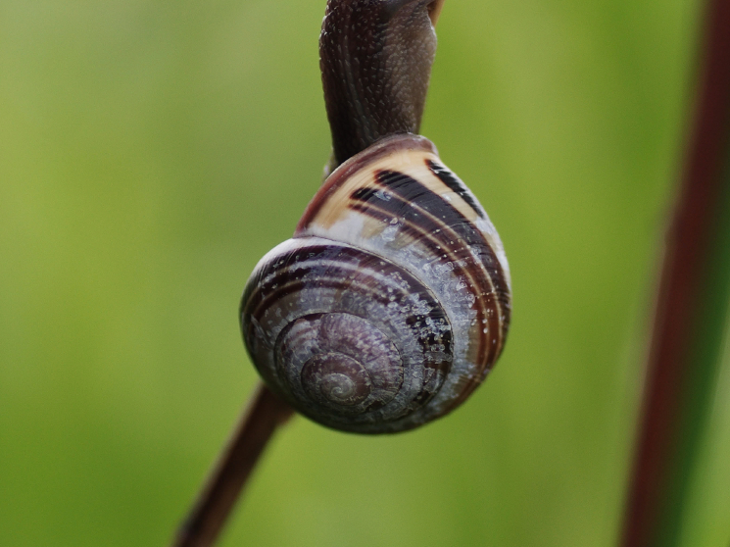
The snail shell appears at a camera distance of 3.2 in.
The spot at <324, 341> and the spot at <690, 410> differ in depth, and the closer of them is the spot at <690, 410>.
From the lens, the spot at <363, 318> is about 3.2 in away.
